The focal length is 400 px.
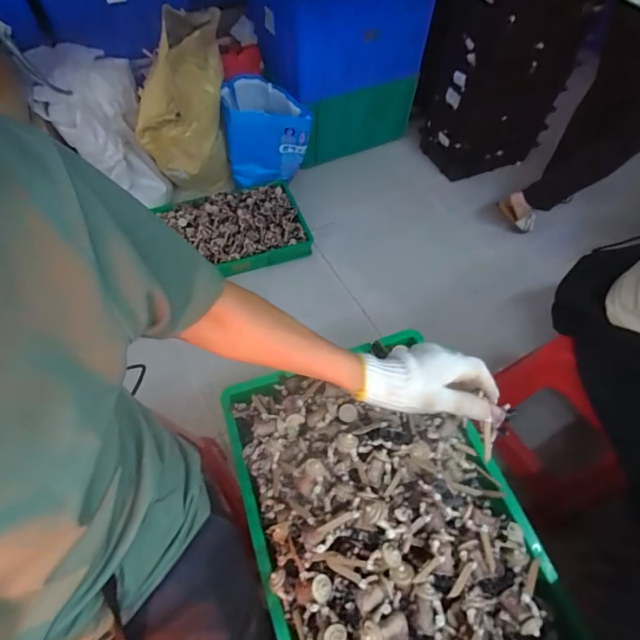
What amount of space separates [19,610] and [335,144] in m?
1.759

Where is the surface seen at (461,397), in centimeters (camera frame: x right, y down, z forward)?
(16.3, 9.0, 46.3)

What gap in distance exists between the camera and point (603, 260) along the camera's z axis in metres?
0.751

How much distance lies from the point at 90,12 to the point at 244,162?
2.009ft

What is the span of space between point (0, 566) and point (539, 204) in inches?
67.91

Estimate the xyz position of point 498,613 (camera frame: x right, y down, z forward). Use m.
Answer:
(0.216, 0.355, 0.477)

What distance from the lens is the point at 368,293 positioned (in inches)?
58.56

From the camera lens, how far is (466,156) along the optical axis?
1.681m

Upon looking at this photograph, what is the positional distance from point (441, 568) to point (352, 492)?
0.431 feet

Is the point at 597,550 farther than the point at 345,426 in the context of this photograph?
Yes

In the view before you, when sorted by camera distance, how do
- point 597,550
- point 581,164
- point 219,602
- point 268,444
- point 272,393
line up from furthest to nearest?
1. point 581,164
2. point 597,550
3. point 272,393
4. point 268,444
5. point 219,602

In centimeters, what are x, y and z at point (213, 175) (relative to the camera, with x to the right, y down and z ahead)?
(-41.2, -55.4, 157.5)

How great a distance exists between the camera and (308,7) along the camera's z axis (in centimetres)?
135.9

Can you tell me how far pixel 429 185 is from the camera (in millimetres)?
1684

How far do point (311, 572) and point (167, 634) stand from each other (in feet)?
0.556

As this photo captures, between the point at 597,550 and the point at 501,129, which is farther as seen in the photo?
the point at 501,129

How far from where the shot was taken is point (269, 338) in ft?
1.471

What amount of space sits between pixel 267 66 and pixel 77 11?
2.016 ft

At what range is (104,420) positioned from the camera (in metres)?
0.305

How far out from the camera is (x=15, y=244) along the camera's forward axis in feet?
0.670

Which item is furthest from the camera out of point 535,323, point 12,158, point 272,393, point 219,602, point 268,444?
point 535,323

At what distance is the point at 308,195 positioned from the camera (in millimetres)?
1601
